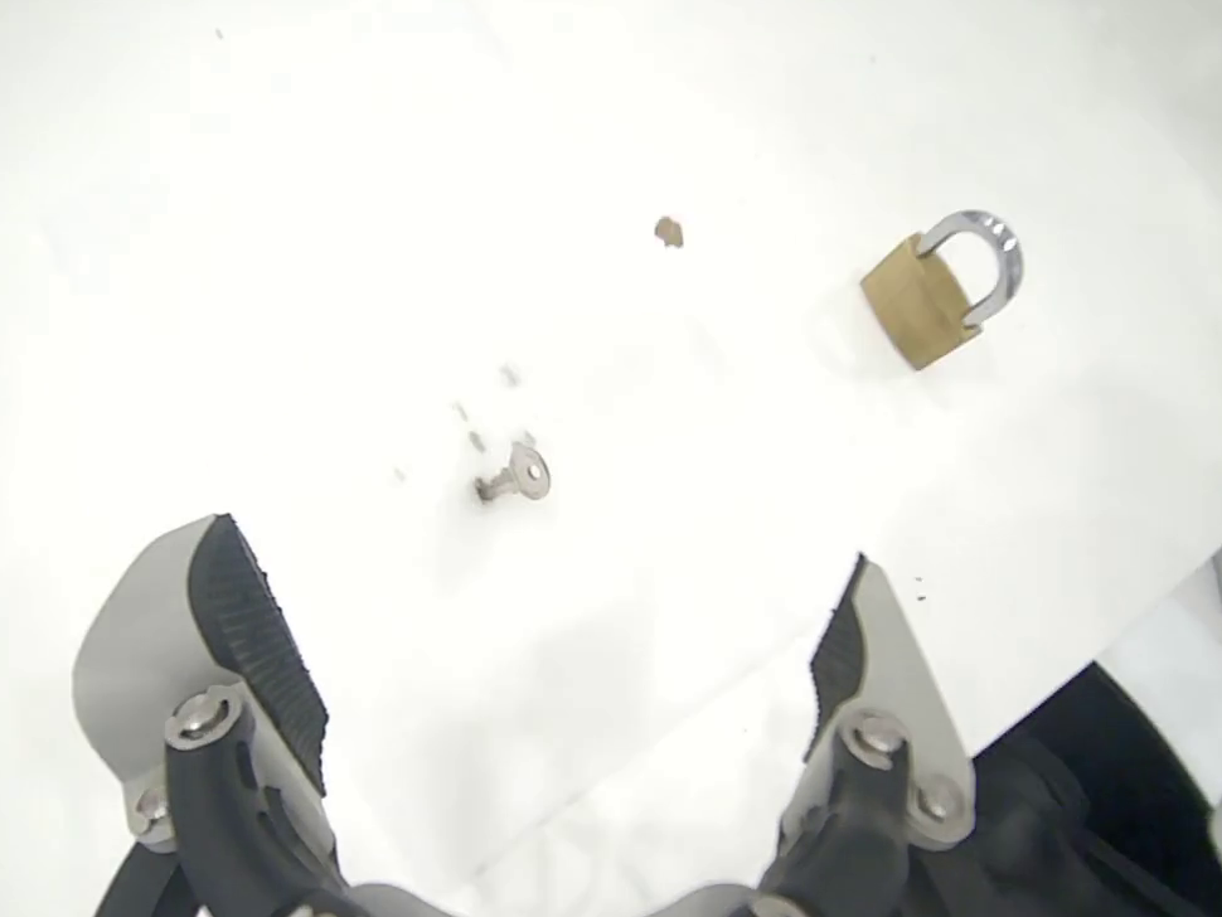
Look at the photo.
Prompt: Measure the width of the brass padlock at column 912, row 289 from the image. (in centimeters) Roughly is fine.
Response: Approximately 4 centimeters.

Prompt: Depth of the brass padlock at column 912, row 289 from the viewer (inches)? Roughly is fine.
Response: 9 inches or so.

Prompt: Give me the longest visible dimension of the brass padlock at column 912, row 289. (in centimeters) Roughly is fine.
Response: close to 6 centimeters

